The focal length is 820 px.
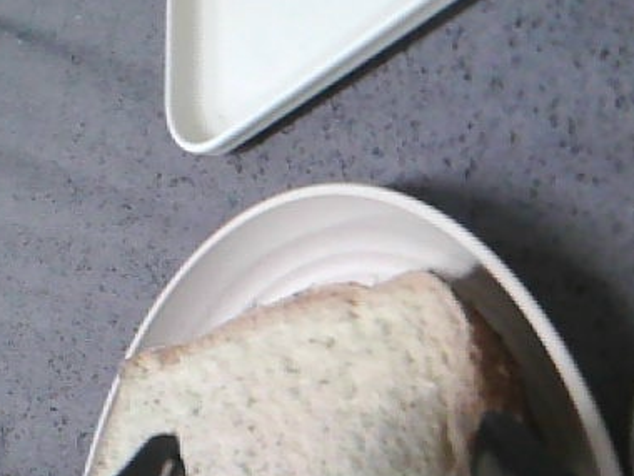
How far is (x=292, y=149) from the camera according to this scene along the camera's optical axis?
27.6 centimetres

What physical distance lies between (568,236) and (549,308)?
0.67 inches

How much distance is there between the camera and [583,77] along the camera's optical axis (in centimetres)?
19.7

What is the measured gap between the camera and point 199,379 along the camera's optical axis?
0.202 meters

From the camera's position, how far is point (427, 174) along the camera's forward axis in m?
0.226

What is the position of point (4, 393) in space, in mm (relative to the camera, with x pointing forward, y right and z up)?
(393, -149, -74)

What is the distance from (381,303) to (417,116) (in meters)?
0.086

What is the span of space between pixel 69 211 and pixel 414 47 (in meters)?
0.217

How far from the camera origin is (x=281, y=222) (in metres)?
0.230

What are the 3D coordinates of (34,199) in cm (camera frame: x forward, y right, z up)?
(43.4, -14.8, 2.0)

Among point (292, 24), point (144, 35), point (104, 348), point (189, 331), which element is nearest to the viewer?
point (189, 331)

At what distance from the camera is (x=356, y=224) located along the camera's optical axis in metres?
0.212

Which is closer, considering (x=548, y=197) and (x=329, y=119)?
(x=548, y=197)

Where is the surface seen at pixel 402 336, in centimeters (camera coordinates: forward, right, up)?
(15.8, 1.7, -1.9)

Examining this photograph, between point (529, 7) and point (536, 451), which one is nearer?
point (536, 451)

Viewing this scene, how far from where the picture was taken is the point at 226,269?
0.251 metres

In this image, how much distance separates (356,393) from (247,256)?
9.1 centimetres

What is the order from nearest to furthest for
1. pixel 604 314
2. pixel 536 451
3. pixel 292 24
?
pixel 536 451 → pixel 604 314 → pixel 292 24

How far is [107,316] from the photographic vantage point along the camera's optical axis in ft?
1.115

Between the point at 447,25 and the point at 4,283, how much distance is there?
294 millimetres

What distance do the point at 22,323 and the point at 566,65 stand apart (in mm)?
297

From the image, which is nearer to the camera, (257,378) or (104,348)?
(257,378)

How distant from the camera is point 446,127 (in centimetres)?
22.5
